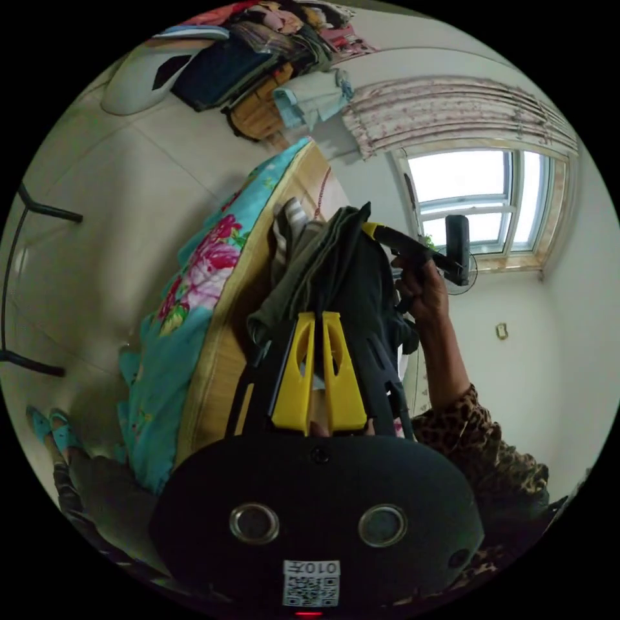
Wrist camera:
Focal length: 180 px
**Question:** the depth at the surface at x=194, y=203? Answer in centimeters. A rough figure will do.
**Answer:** That's 74 centimeters.

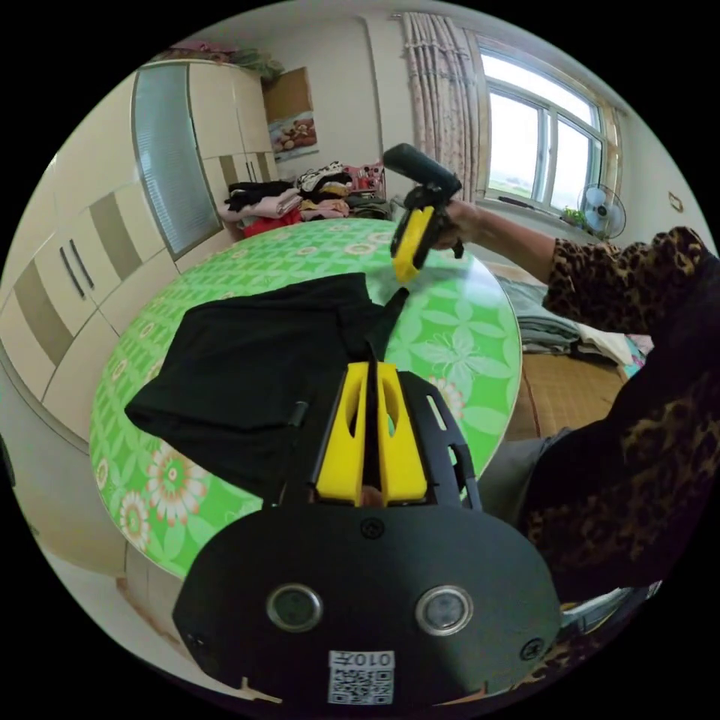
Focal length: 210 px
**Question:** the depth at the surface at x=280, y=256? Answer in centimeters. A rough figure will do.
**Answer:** That's 62 centimeters.

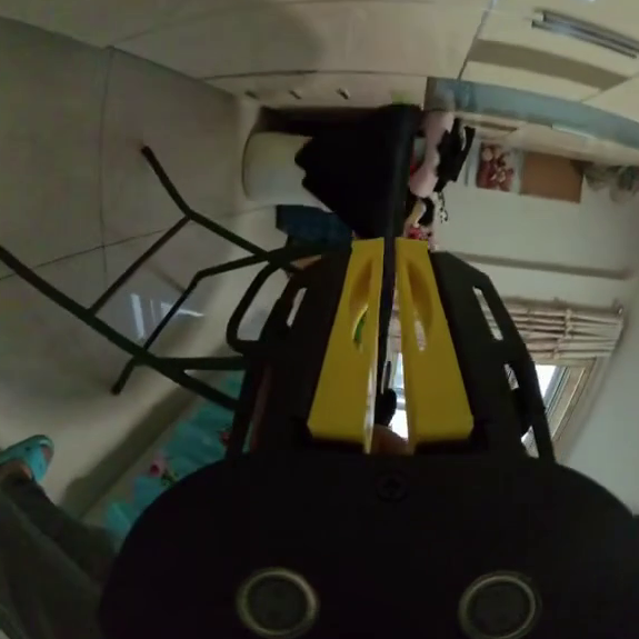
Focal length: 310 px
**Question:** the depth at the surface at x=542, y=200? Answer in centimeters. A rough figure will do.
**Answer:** That's 249 centimeters.

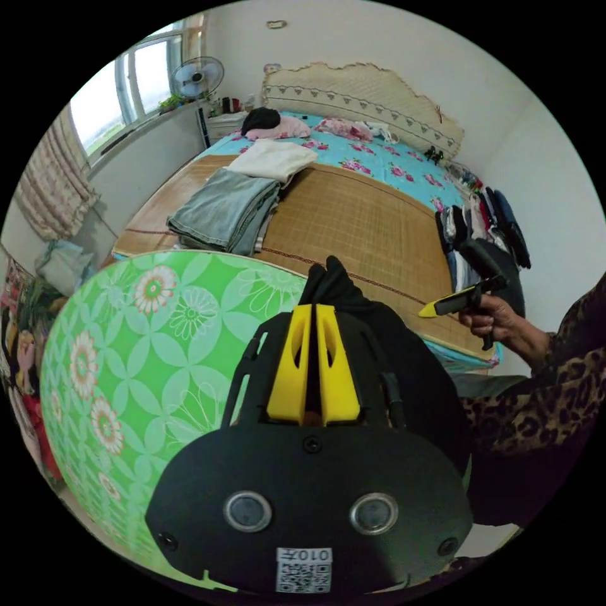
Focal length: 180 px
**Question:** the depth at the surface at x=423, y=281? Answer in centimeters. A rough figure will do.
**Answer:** That's 79 centimeters.

